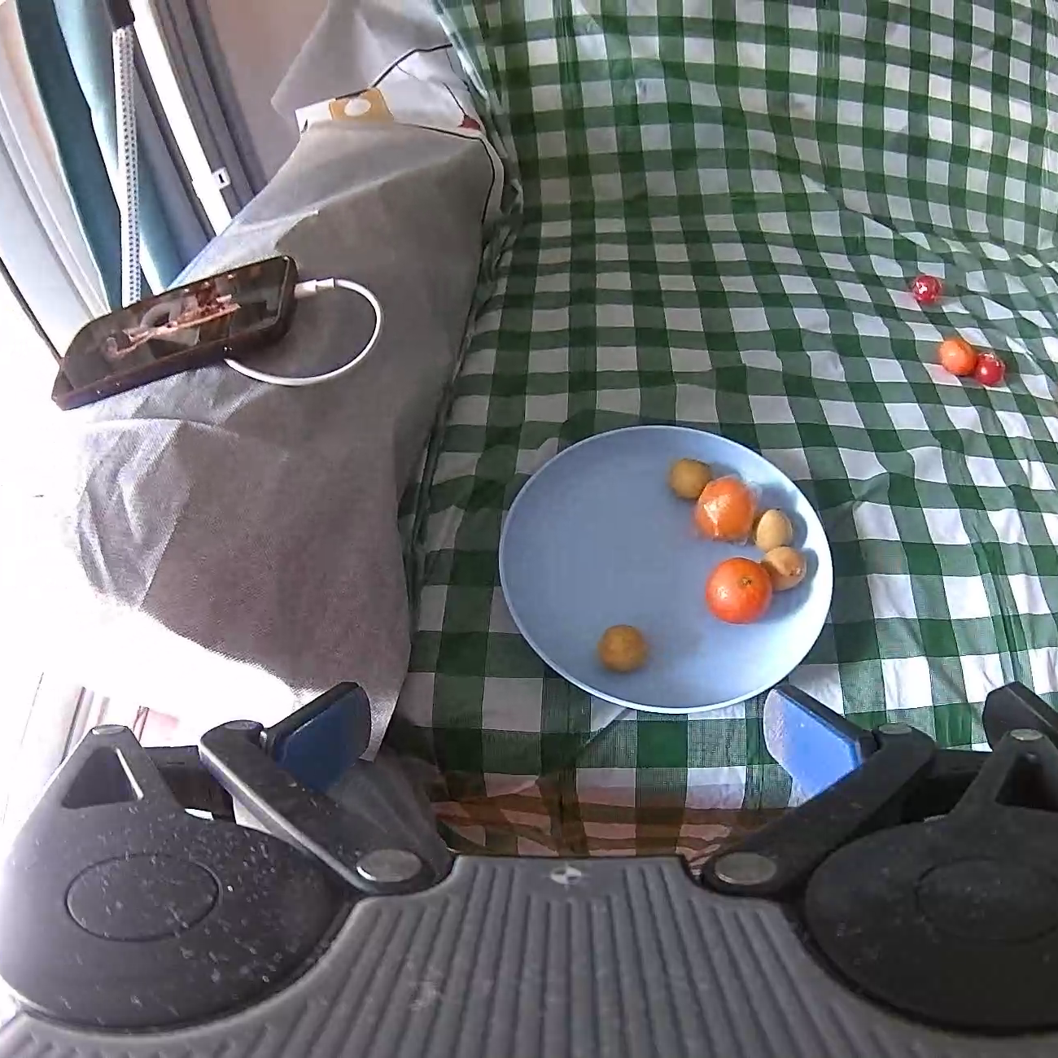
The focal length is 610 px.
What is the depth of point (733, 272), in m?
0.55
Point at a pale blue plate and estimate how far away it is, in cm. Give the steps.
Location: (599, 545)
Edges: (500, 568), (832, 568)
Apparent span = 832 − 500 = 332 px
Physical span ≈ 19.8 cm
Depth = focal length × physical span / apparent span = 610 × 19.8 / 332 = 36.4 cm
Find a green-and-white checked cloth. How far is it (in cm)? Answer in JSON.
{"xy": [735, 181], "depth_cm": 58.1}
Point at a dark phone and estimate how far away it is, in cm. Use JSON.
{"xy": [229, 313], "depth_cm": 27.6}
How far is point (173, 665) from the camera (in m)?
0.22
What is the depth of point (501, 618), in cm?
35.4
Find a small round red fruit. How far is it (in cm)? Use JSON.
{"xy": [988, 373], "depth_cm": 44.8}
